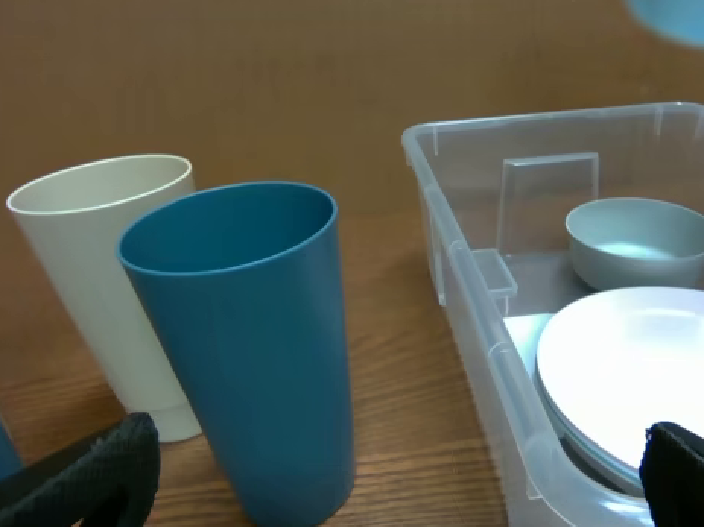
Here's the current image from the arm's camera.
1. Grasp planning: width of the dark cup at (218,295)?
0.074 m.
